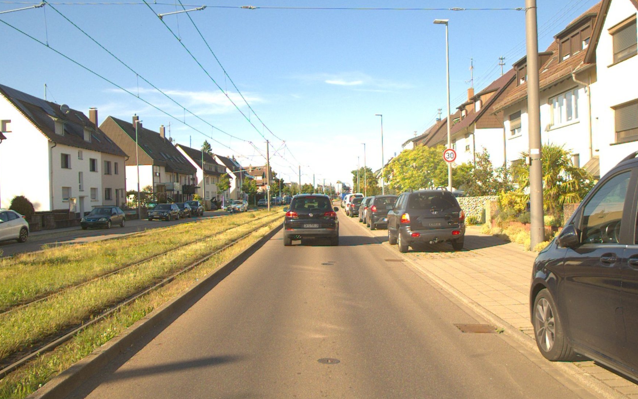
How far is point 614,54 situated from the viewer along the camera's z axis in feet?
71.2

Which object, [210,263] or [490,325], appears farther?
[210,263]

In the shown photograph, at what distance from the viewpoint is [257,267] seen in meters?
13.7

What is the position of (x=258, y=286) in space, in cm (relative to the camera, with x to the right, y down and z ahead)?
(-109, 150, 1069)

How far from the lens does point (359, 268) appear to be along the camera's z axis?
13.4 meters

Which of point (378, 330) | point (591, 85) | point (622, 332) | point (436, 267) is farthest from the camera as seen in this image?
point (591, 85)

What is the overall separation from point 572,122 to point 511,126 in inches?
343

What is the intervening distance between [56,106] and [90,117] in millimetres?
4409

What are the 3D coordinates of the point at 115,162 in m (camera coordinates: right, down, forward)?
(-22.51, -3.95, 65.72)

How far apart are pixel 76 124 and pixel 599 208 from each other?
199ft

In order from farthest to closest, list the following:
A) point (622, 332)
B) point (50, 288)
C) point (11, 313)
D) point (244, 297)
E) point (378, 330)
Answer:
point (50, 288), point (244, 297), point (11, 313), point (378, 330), point (622, 332)

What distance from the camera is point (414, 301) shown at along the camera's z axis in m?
9.17

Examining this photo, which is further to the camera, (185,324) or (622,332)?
(185,324)

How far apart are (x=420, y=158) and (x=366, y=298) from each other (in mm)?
36521

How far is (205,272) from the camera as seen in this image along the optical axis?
1194 centimetres

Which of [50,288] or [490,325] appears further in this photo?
[50,288]

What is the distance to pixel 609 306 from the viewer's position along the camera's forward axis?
14.8 feet

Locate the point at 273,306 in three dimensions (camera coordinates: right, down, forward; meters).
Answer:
(-0.67, 1.50, 8.77)

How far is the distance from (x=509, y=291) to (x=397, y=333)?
341 cm

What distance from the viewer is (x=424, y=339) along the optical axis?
6695 mm

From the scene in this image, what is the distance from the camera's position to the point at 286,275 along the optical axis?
12.3 m

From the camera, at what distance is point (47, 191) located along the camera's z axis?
5026cm

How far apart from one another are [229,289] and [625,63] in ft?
56.3
